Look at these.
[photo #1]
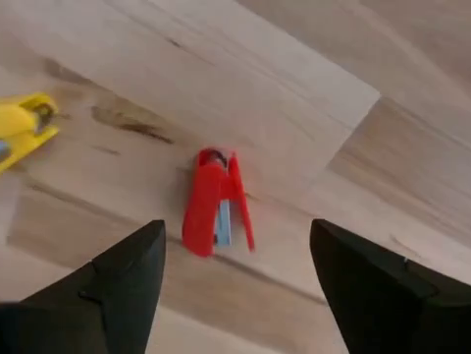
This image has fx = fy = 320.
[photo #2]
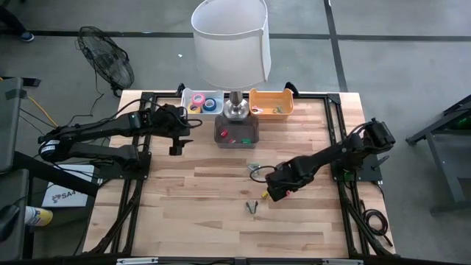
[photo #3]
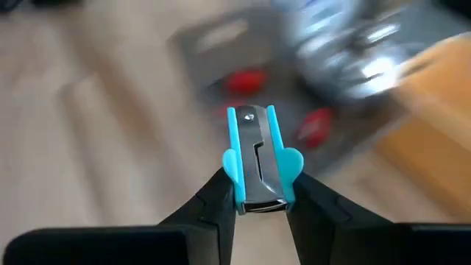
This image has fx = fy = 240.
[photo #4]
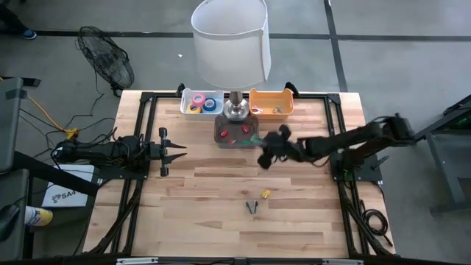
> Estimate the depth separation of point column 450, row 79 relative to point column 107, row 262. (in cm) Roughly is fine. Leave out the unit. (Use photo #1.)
4
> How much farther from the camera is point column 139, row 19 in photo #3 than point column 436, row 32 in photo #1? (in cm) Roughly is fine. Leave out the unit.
29
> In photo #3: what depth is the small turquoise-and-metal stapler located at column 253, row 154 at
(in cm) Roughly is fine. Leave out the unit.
10
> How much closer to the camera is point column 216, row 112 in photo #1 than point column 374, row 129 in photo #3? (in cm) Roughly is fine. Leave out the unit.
12
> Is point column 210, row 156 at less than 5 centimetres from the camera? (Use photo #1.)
no
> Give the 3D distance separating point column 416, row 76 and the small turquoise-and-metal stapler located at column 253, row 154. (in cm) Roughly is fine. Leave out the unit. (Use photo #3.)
26
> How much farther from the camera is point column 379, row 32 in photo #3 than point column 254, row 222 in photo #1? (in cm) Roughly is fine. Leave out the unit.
11
